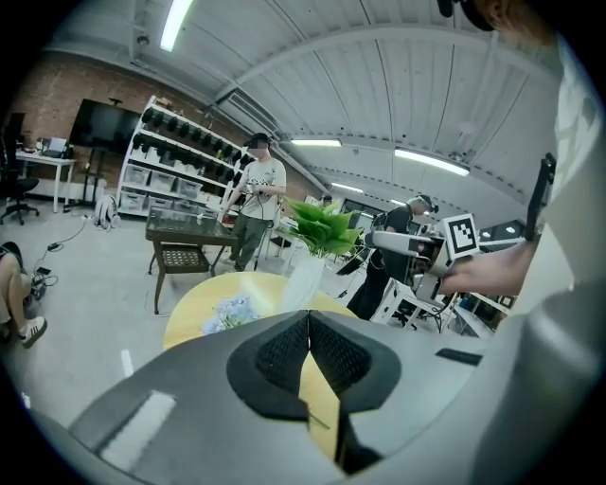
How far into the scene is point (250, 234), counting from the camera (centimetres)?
It's about 151.9cm away.

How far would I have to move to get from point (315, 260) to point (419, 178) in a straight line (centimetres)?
Around 383.8cm.

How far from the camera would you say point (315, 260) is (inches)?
It's 11.8in away.

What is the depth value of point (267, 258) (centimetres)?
It's 265.0cm away.

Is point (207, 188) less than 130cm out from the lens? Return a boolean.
false

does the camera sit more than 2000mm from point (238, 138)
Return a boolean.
true

